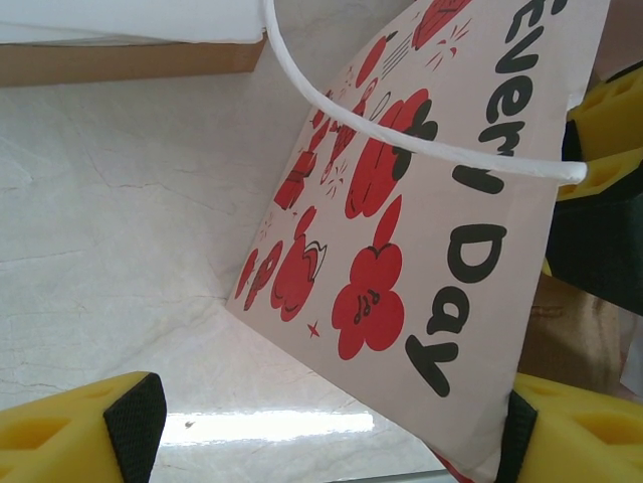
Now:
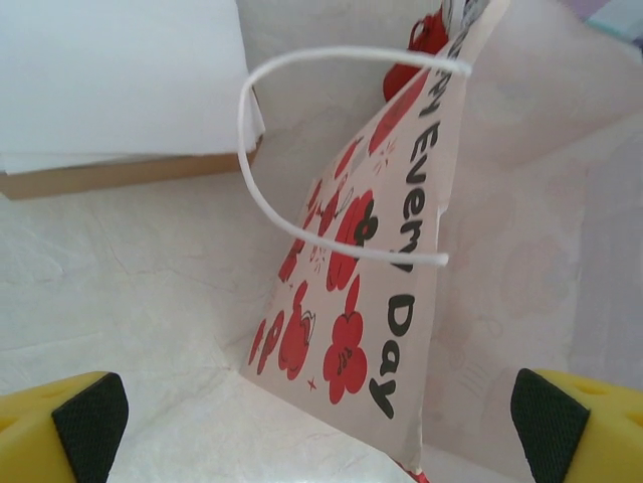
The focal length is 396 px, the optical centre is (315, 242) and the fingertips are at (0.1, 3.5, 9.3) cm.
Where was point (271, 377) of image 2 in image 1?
[260, 315]
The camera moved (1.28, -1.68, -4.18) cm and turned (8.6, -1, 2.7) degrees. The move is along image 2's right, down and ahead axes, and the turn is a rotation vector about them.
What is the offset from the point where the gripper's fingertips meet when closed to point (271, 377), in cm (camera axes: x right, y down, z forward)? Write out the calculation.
In image 1: (260, 315)
Lens distortion: small
Without the rotation = (260, 315) rotated by (-8.6, 1, -2.7) degrees = (270, 381)
Shift in y = 381 - 377 = 4 px, too small to triangulate
Depth by eye ≈ 25.6 cm
Right of the camera = (x - centre x) × depth / focal length = (271 - 315) × 25.6 / 396 = -2.8 cm
Down from the camera = (y - centre y) × depth / focal length = (377 - 242) × 25.6 / 396 = 8.7 cm
From the fingertips = (right, down, depth) - fingertips = (-2.8, 8.7, 25.6) - (0.1, 3.5, 9.3) = (-2.9, 5.2, 16.3) cm
Between the fingers? no
